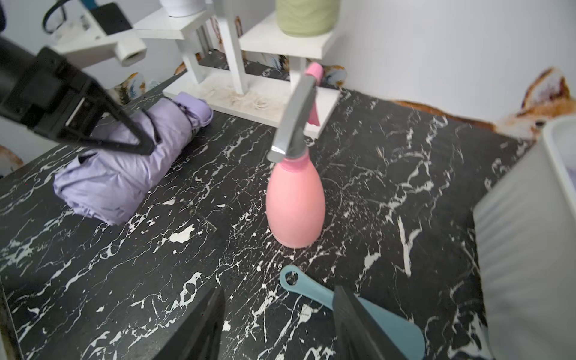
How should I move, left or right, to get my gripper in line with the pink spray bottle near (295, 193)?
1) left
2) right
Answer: 2
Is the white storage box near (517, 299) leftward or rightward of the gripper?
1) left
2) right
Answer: 2
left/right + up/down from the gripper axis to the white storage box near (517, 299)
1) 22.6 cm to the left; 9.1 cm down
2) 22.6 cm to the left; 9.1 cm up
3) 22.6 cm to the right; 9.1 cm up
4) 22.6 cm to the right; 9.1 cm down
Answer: 4
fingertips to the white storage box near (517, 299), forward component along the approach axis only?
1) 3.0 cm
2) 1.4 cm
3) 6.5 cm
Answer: 3
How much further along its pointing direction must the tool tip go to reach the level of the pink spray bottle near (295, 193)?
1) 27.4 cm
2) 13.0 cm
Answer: 2
